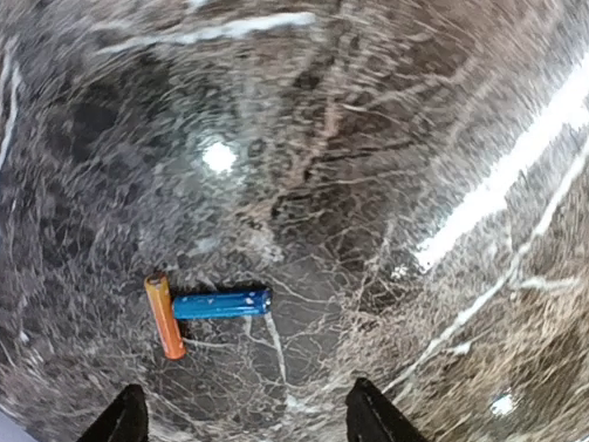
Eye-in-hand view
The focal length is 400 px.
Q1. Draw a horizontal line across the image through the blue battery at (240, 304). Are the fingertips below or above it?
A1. In the image, the fingertips are below the blue battery at (240, 304).

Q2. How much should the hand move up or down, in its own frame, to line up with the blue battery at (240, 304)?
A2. Go 2.3 cm down.

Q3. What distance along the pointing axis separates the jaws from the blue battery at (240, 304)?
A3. Roughly 6.7 cm ahead of the tips.

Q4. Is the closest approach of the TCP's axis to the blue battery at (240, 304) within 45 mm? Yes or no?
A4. yes

